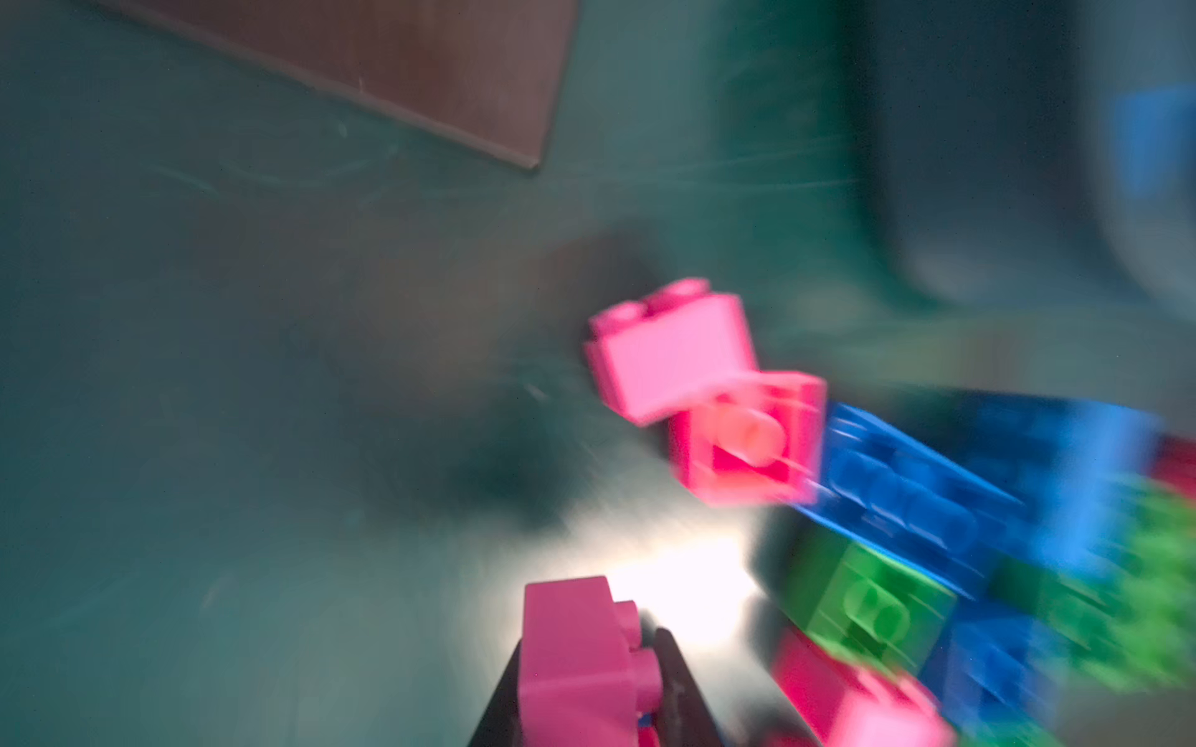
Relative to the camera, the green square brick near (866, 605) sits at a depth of 13.3 cm.
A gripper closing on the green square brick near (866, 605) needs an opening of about 3.3 cm.
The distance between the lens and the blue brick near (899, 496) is 12.9 cm.
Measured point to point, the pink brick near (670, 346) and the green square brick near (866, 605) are 10.5 cm apart.
